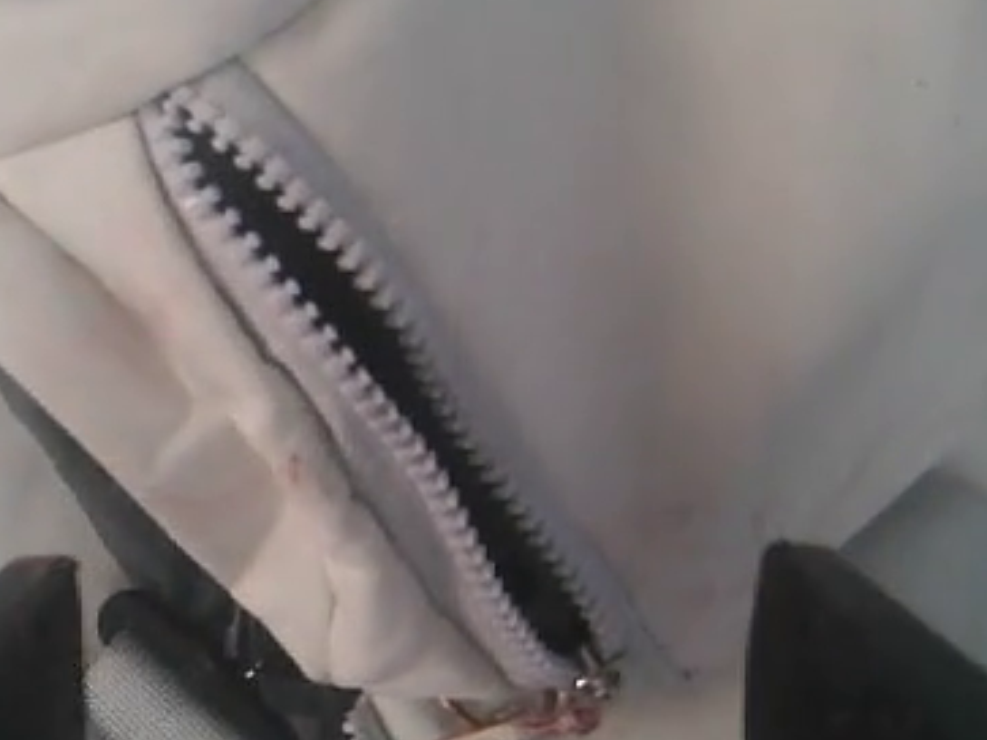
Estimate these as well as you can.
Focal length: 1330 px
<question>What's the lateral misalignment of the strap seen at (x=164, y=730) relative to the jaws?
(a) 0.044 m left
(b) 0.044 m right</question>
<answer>a</answer>
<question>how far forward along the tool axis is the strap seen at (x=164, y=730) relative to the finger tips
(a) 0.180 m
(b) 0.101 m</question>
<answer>b</answer>
